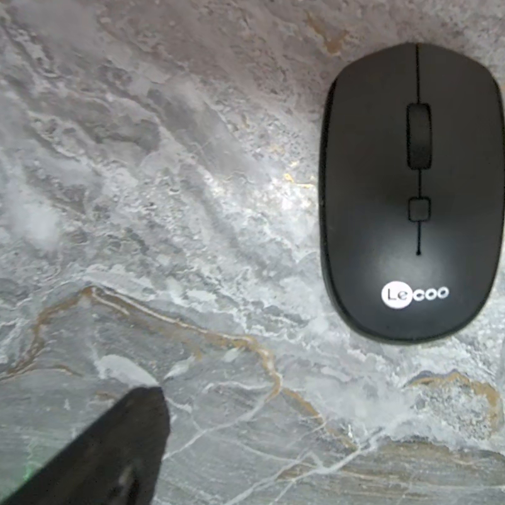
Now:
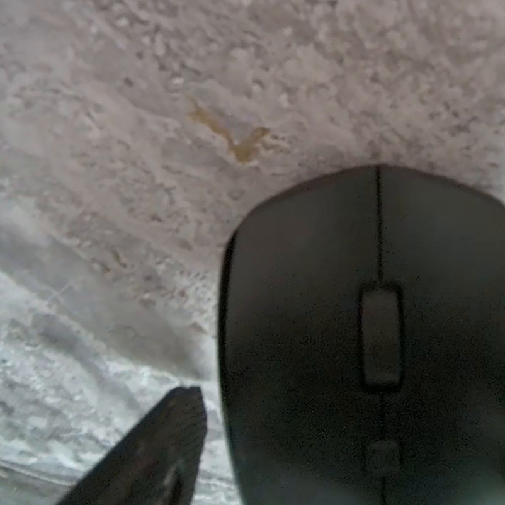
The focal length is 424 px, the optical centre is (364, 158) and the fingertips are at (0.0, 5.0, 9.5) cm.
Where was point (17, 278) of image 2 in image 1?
[176, 135]
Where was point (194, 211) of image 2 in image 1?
[298, 86]
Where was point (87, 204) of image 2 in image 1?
[232, 80]
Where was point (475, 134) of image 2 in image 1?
[467, 37]
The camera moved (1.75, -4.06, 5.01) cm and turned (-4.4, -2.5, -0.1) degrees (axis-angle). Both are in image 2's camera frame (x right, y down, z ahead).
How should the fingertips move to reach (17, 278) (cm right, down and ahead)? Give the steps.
Match in image 1: (176, 135)
Lens distortion: small
Corrected for the turn = (176, 135) rotated by (4.4, 2.5, 0.1) degrees = (197, 103)
Shift in x = 197 - 17 = 180 px
Pixels from centre = 197 - 364 = -167 px
Depth = (focal length × move right - pixels from centre × move ahead) / shift = (424 × 1.75 - (-167) × 5.01) / 180 = (742 - (-836.67)) / 180 = 1578.67 / 180 = 8.8 cm
Right of the camera ≈ -7.2 cm
Down from the camera ≈ 2.3 cm
Offset = (right, down, depth) - fingertips = (-7.2, 2.3, 8.8) - (0.0, 5.0, 9.5) = (-7.2, -2.7, -0.7) cm
If I closed now, would that point be between the fingertips? no
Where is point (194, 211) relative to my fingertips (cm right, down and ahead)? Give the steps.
Match in image 1: (298, 86)
Lens distortion: small
Corrected for the turn = (298, 86) rotated by (4.4, 2.5, 0.1) degrees = (316, 52)
Shift in y = 52 - 211 = -159 px
Pixels from centre = 52 - 158 = -106 px
Depth = (focal length × move down - pixels from centre × move ahead) / shift = (424 × (-4.06) - (-106) × 5.01) / (-159) = (-1721.44 - (-531.06)) / (-159) = -1190.38 / (-159) = 7.5 cm
Right of the camera = (x - centre x) × depth / focal length = (194 - 364) × 7.5 / 424 = -3.0 cm
Down from the camera = (y - centre y) × depth / focal length = (211 - 158) × 7.5 / 424 = 0.9 cm
Offset = (right, down, depth) - fingertips = (-3.0, 0.9, 7.5) - (0.0, 5.0, 9.5) = (-3.0, -4.1, -2.0) cm
If I closed now, would that point be between the fingertips? no
